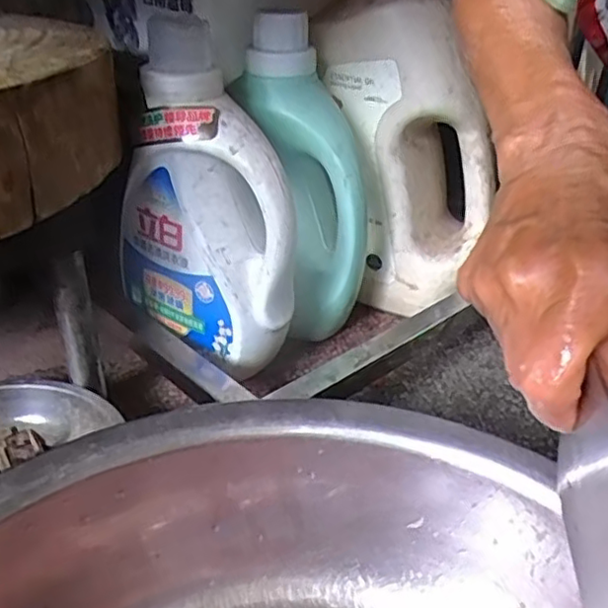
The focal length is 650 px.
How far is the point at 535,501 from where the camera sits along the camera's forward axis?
1.150 ft

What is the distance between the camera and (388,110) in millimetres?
597

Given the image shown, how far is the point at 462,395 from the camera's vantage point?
594 mm

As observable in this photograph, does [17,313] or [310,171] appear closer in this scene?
[310,171]

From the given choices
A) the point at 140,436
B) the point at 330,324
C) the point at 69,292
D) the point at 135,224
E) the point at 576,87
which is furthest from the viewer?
the point at 330,324

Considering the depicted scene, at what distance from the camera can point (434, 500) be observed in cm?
37.8

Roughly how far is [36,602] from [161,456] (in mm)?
99

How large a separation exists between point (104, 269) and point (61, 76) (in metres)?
0.183

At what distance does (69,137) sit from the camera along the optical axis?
1.338 feet

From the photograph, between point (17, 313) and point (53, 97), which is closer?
point (53, 97)

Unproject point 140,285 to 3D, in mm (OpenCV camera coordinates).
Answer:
(-147, -16, 583)

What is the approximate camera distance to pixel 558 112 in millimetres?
287

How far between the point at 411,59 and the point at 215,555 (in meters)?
0.435

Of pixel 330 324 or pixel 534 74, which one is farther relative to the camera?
pixel 330 324

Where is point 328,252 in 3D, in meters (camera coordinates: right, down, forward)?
(0.023, -0.049, 0.614)

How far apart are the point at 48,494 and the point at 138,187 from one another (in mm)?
274

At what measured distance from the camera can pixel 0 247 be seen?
1.278 feet

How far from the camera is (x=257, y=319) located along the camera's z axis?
1.717 feet

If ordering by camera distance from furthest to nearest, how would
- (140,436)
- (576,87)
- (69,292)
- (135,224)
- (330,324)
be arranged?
(330,324) → (135,224) → (69,292) → (140,436) → (576,87)

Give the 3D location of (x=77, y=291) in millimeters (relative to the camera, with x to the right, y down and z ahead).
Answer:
(-166, -9, 475)

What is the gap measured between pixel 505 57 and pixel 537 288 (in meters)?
0.158

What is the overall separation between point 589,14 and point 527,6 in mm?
53

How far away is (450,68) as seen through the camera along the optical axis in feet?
1.900
